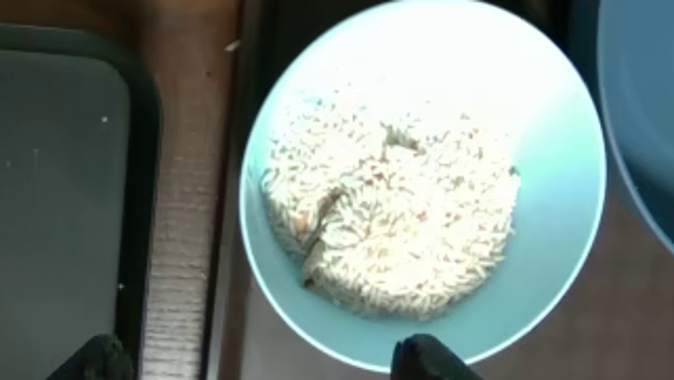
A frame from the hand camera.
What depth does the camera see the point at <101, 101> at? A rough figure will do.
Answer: 23 cm
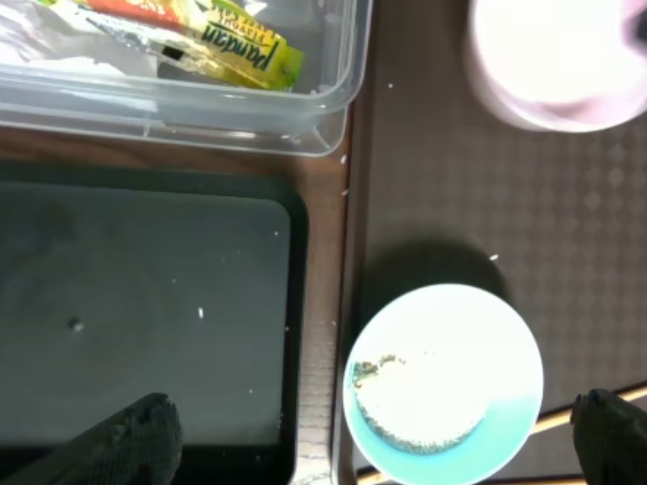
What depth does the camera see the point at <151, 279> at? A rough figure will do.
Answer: 30 cm
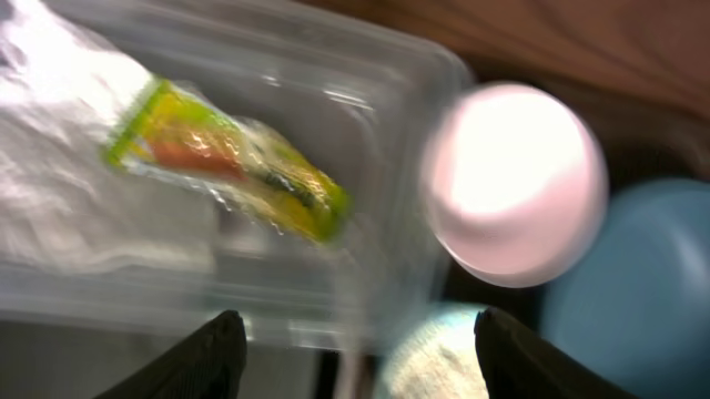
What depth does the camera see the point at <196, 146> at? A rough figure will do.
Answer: 21 cm
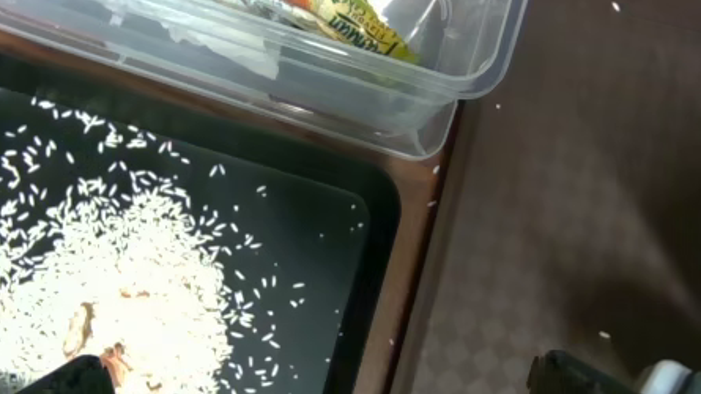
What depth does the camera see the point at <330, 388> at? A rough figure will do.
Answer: 29 cm
